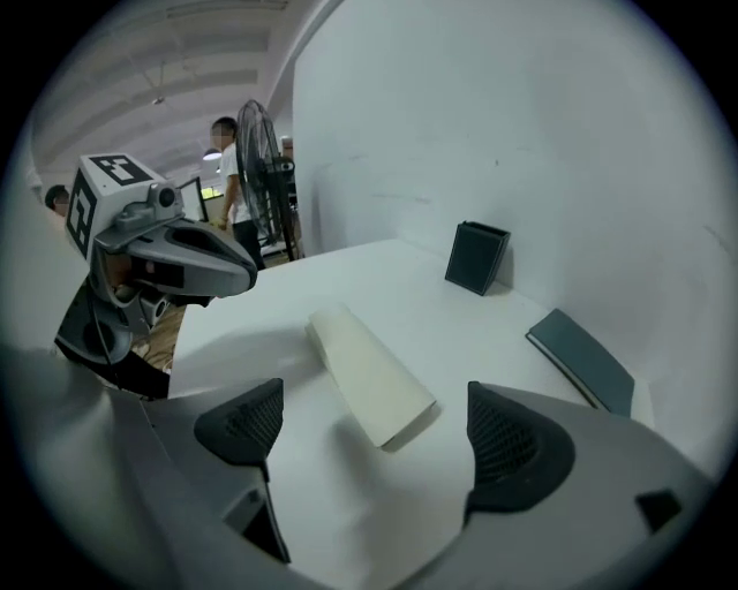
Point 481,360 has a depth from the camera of 19.9 centimeters.
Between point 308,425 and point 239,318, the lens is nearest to point 308,425.
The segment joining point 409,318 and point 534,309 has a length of 27.2 centimeters.
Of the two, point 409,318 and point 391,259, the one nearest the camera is point 409,318.
